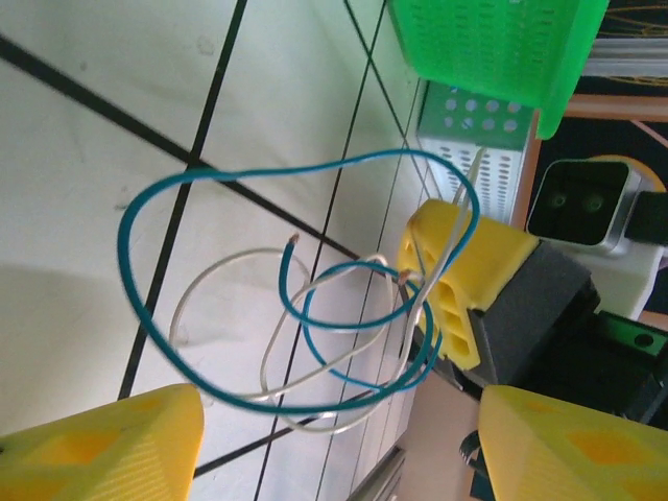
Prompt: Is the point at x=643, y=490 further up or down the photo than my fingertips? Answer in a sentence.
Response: The point at x=643, y=490 is further down in the photo.

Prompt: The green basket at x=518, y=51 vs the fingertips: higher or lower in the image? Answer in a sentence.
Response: The green basket at x=518, y=51 is higher in the image.

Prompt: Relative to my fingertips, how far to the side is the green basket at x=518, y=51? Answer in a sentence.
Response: The arm's lateral step to align the jaws with the green basket is 9.0 cm right.

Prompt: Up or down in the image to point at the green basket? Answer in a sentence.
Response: Per the wrist feed, pointing the jaws at the green basket needs a move up.

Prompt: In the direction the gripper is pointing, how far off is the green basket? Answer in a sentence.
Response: The fingertips would draw level with the green basket after a forward move of 15.8 cm.

